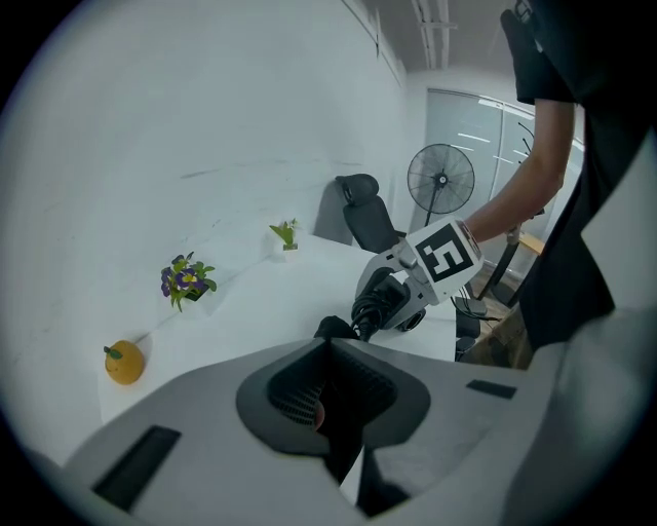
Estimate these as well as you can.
Depth estimate for point [359, 229], please.
26.2 inches
Is point [349, 345] nearer the camera than point [320, 141] is? (yes/no)
yes
please estimate depth for point [276, 298]
15.2 inches
Roughly how far is point [349, 345] from point [320, 141] in the actual scene?
29.2 inches
What's the camera's distance to point [288, 283]?
17.1 inches
Is point [390, 323] less than 4.3 inches out from the lens? (yes/no)
no
distance camera point [250, 260]
19.2 inches
Quick check: how far is point [250, 260] from point [288, 283]?
6.6 inches
